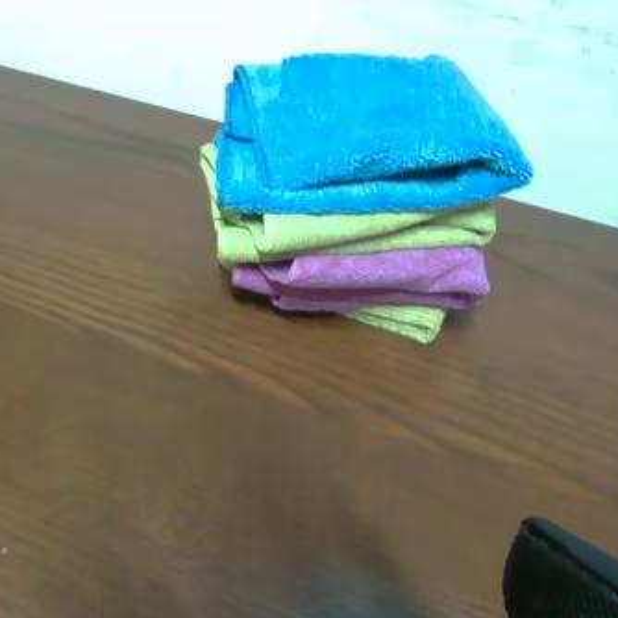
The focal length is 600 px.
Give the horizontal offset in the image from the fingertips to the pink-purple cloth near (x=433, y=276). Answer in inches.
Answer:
Best guess: 4.7 inches right.
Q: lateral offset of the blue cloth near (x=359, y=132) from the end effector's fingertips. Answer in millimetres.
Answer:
72 millimetres right, approximately.
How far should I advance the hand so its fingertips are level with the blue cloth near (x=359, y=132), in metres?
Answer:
Approx. 0.269 metres.
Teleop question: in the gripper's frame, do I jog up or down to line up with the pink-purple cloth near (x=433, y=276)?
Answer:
You'd move down.
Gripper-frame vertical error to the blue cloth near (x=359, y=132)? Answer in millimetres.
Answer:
Move 28 millimetres up.
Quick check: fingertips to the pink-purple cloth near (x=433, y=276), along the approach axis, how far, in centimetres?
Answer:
25.6 centimetres more.
